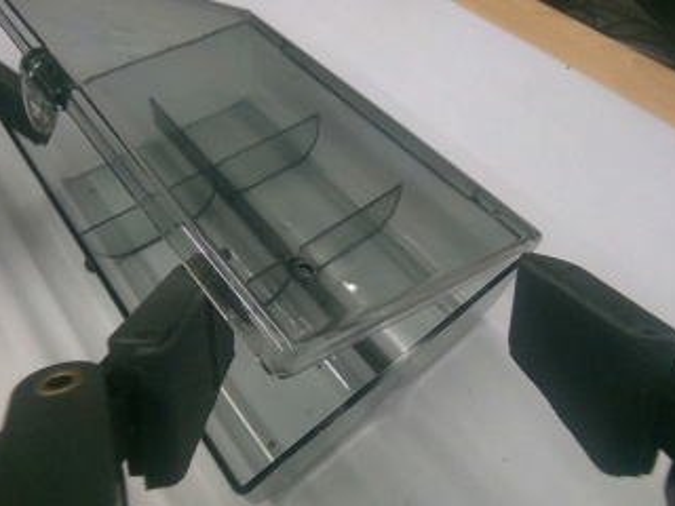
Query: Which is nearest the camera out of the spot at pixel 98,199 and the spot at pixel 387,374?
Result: the spot at pixel 387,374
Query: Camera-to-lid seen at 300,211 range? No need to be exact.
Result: approx. 0.22m
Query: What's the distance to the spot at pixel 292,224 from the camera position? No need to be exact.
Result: approx. 0.22m
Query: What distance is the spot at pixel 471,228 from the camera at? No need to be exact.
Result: approx. 0.18m
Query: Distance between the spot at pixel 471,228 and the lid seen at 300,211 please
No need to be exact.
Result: approx. 0.08m
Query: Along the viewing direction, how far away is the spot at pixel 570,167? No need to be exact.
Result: approx. 0.26m
